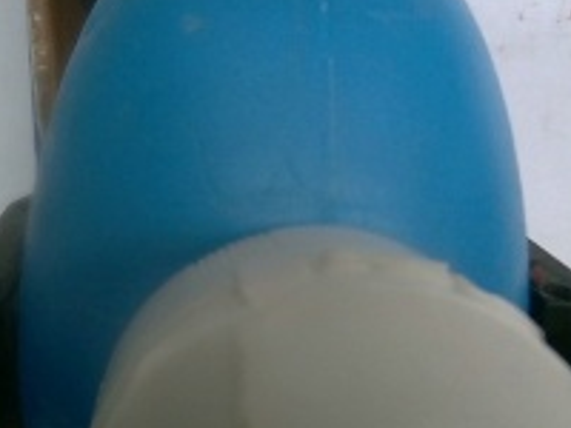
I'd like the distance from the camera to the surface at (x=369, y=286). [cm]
Approximately 6.6 cm.
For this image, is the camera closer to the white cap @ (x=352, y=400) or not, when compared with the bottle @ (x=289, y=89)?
Yes.
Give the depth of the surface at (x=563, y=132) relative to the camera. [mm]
Roughly 366 mm.
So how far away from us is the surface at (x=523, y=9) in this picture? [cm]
The camera is 34.5 cm from the surface at (x=523, y=9).
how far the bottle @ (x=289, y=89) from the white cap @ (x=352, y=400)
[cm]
It comes to 3.9 cm.
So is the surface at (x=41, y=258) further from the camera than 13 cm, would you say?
No.
